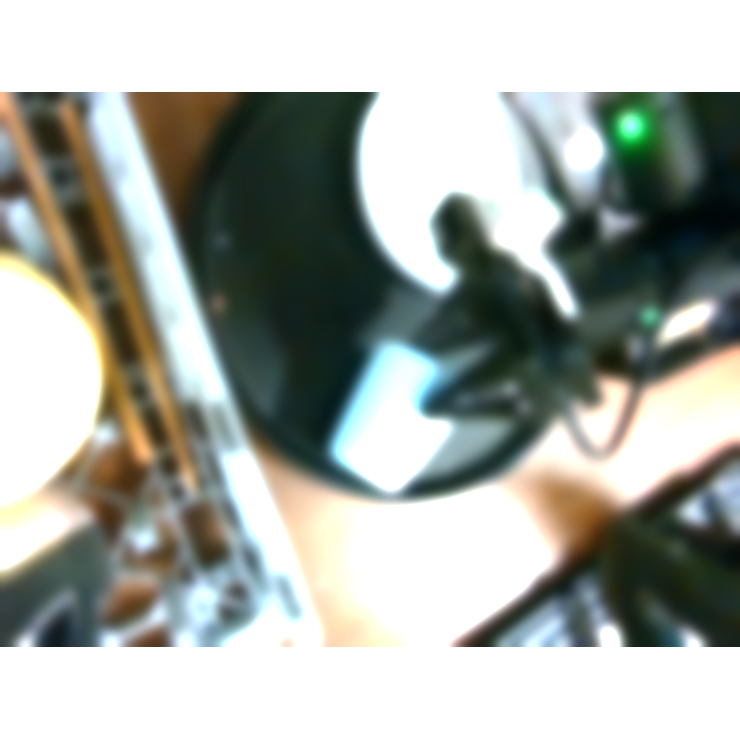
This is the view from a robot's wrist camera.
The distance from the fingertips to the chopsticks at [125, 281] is 0.261 m.
